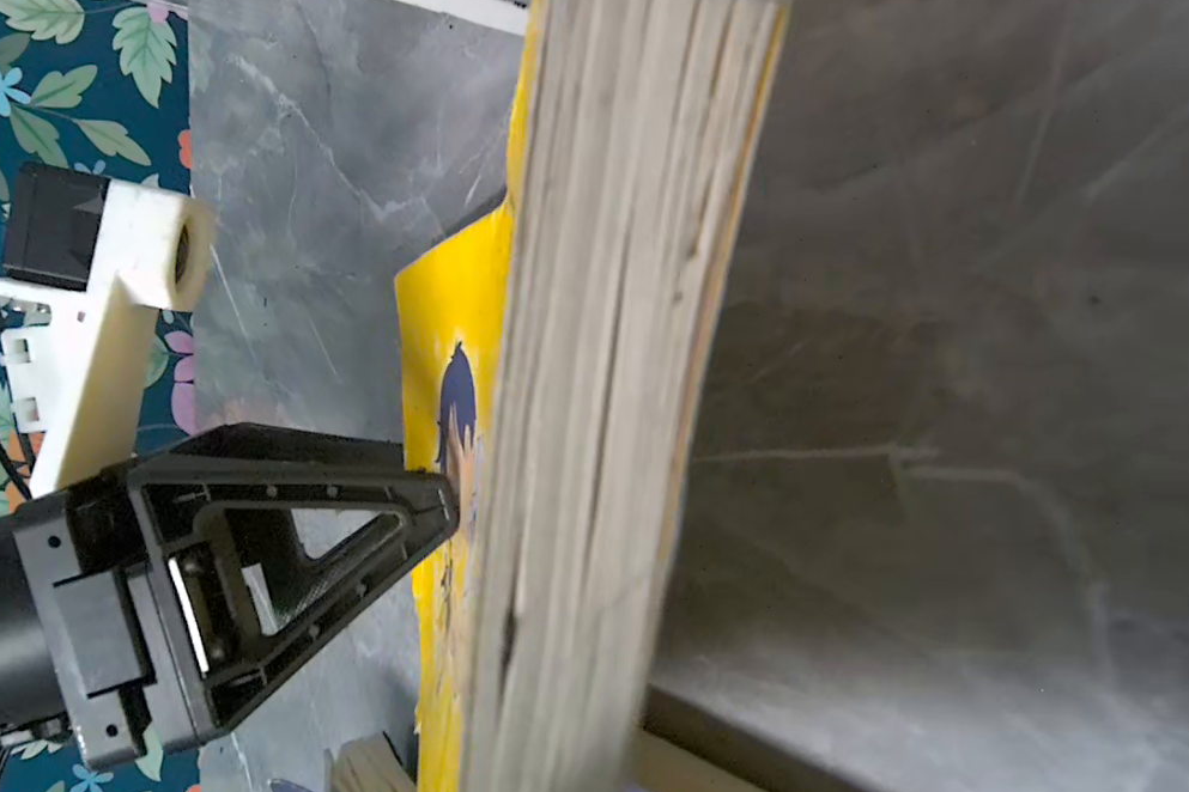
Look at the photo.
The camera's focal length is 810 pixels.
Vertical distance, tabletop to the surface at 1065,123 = 0.0 centimeters.
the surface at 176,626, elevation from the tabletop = 10.0 centimeters.
